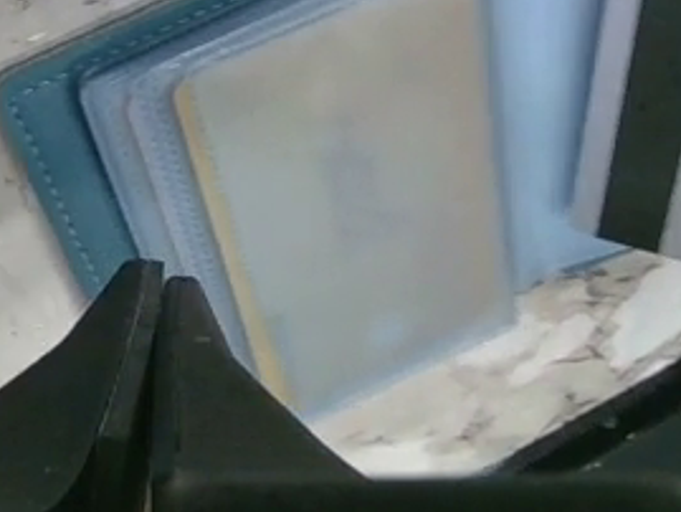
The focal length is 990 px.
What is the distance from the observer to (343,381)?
211 millimetres

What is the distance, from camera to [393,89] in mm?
171

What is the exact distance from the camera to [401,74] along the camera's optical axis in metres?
0.170

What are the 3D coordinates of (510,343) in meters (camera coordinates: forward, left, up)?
(0.259, -0.041, -0.021)

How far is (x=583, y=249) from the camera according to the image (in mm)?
231

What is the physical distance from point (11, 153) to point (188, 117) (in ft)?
0.099

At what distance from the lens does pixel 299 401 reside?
20.8 cm

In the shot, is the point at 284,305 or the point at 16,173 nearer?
the point at 16,173

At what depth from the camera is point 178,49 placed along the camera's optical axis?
0.493ft

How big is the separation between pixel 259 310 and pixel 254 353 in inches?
0.43

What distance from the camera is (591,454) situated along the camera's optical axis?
321mm

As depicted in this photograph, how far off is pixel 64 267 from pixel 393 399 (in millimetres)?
102

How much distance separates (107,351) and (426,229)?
3.93 inches

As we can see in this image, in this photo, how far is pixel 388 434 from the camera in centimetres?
25.7

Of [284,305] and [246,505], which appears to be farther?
[284,305]

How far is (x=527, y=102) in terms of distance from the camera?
195 millimetres

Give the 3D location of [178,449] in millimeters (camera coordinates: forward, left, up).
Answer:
(81, 13, -16)

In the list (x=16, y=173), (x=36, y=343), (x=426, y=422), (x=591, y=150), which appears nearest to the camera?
(x=16, y=173)

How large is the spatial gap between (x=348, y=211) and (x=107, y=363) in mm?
88

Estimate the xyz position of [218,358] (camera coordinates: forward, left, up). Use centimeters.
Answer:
(10.5, 1.3, -1.1)

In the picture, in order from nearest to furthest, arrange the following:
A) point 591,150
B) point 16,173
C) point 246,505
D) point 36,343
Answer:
point 246,505 → point 16,173 → point 36,343 → point 591,150

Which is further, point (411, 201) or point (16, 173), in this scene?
point (411, 201)

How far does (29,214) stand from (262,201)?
0.132ft
